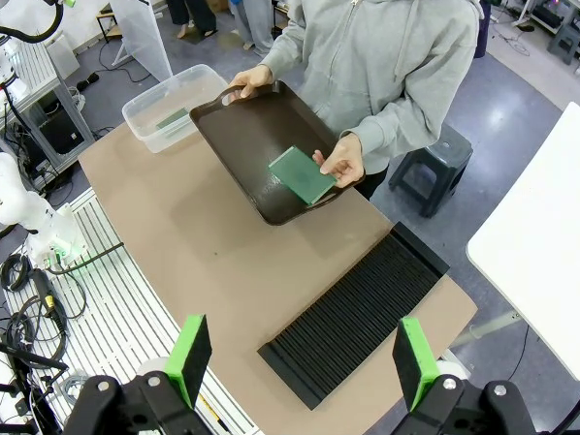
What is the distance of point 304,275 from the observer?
2.779 feet

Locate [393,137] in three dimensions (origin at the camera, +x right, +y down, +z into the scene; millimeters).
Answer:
(229, -180, 736)

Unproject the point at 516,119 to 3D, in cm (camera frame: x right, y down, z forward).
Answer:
(182.9, -80.8, 232.6)

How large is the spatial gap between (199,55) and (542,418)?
11.418 feet

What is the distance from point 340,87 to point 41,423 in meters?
1.304

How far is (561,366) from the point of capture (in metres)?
1.421

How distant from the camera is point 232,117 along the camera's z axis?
85.8cm

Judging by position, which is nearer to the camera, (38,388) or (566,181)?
(38,388)

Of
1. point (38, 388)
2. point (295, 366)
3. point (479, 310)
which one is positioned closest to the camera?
point (295, 366)

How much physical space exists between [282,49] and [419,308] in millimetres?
764

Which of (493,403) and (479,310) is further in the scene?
(479,310)

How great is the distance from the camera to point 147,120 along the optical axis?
3.611 feet

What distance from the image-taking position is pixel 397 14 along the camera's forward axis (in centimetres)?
61.2

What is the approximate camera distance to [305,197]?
705 millimetres

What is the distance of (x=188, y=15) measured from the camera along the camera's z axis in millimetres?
2610

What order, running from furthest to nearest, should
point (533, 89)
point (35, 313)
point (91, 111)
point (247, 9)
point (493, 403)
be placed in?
point (533, 89) > point (91, 111) > point (247, 9) > point (35, 313) > point (493, 403)

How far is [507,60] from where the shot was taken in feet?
8.913

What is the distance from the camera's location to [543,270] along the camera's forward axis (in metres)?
0.821

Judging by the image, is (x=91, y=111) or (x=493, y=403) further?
(x=91, y=111)

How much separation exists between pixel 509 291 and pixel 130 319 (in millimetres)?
1085

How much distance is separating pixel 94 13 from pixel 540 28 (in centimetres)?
510.4

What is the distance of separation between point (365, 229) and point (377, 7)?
0.553 meters

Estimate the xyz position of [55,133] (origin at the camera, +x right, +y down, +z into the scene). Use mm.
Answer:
(-1565, -572, 1910)
